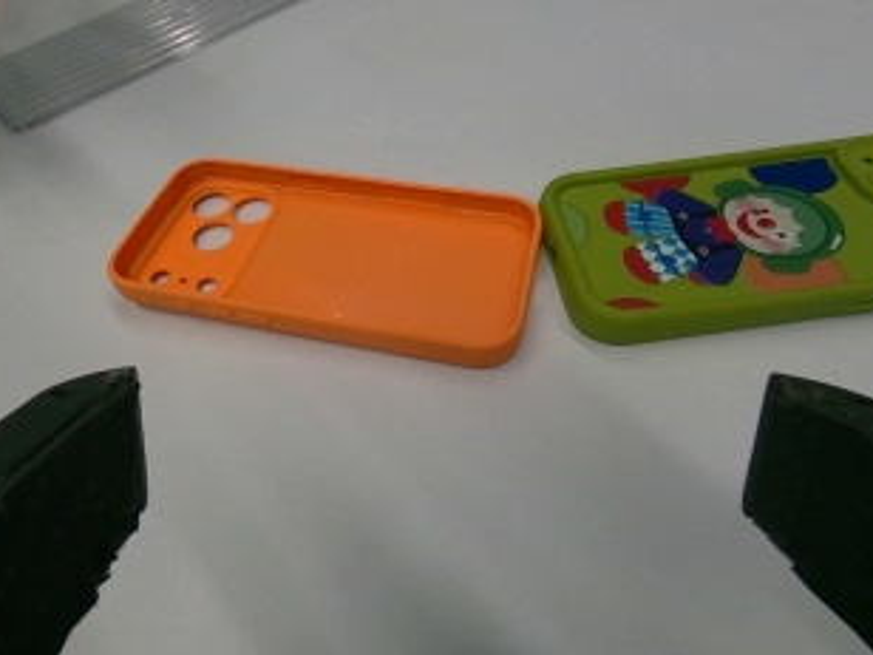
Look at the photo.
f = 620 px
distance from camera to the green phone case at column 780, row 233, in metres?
Depth: 0.208 m.
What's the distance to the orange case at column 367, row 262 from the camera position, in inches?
Estimated at 9.2 in.
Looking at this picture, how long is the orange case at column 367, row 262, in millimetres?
It measures roughly 157 mm.
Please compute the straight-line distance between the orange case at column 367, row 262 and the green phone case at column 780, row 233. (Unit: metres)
Roughly 0.143 m.
